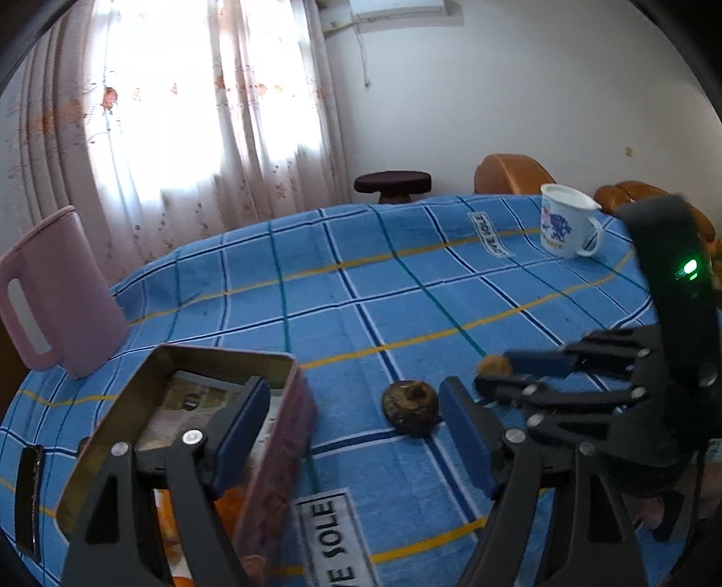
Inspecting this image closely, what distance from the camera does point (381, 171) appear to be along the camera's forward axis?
2285mm

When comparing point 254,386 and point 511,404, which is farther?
point 511,404

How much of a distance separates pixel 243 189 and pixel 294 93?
0.99 meters

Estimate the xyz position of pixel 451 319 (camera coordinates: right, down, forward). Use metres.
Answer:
(0.095, 0.011, 0.253)

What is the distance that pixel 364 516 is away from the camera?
122mm

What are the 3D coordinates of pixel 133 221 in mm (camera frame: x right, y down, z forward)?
(-796, -318, 725)

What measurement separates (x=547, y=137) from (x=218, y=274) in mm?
2645

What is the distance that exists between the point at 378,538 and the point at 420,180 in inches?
82.31

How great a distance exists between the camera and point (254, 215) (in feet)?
4.26

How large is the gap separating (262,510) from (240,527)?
19 millimetres

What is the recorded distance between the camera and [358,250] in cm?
36.4

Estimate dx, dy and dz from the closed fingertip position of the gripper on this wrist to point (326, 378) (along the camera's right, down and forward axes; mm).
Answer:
(-21, 21, 84)

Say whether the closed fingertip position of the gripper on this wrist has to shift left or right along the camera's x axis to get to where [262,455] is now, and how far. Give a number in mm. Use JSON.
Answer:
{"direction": "left", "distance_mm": 44}

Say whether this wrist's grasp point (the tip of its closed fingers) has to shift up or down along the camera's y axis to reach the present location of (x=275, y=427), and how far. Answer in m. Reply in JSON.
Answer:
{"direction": "down", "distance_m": 0.027}

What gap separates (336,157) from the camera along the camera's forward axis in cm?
210.6

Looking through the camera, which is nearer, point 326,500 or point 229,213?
point 326,500

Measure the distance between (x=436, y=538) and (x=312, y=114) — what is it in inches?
90.44

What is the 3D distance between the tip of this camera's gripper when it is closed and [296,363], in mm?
52

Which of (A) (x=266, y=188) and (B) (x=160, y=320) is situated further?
(A) (x=266, y=188)

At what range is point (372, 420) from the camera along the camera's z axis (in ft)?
0.58

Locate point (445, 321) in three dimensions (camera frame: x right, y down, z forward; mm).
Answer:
(87, 12, 251)

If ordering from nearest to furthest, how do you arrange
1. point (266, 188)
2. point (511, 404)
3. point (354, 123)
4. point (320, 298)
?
point (511, 404)
point (320, 298)
point (266, 188)
point (354, 123)

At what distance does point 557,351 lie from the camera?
0.14 m

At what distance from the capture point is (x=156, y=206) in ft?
2.73

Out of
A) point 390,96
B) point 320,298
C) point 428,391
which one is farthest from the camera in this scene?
point 390,96

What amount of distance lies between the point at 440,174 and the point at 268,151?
1.50m

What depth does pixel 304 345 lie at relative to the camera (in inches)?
9.81
